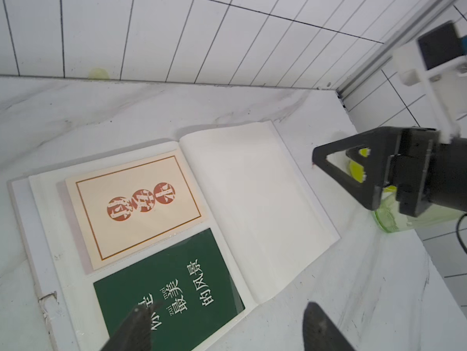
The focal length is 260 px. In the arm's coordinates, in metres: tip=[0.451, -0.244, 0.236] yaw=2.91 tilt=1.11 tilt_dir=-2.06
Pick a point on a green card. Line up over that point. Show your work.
Green card: at (182, 280)
Spot straight below the gripper: (120, 334)
Gap right in the picture ≈ 0.058 m
Gap up in the picture ≈ 0.050 m
Picture right, in the arm's axes = (cos(yaw), sin(yaw)) = (cos(2.91), sin(2.91)) = (-0.973, 0.230)
Picture up, in the arm's axes = (-sin(yaw), cos(yaw)) = (-0.230, -0.973)
Move = gap right · picture right + gap up · picture up = 0.058 · (-0.973, 0.230) + 0.050 · (-0.230, -0.973) = (-0.068, -0.035) m
Goal = tip + move = (0.451, -0.244) + (-0.068, -0.035) = (0.383, -0.279) m
Length of the move = √((-0.068)² + (-0.035)²) = 0.076 m
Lined up before moving (within 0.02 m)? 0.076 ≥ 0.02, so no
